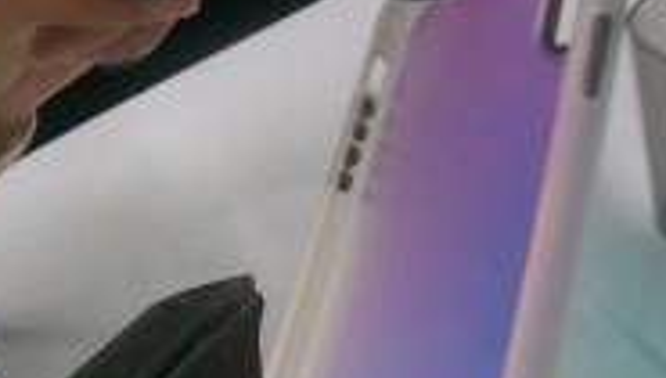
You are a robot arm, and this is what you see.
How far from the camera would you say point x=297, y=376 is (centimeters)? 16.4 centimeters
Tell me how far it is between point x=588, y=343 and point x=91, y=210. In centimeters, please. 30.8 centimeters
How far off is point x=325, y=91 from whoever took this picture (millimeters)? 482 millimeters
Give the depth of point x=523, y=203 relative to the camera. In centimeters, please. 13.5 centimeters
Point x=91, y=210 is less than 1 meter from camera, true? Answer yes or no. yes
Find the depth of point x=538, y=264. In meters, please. 0.113 meters
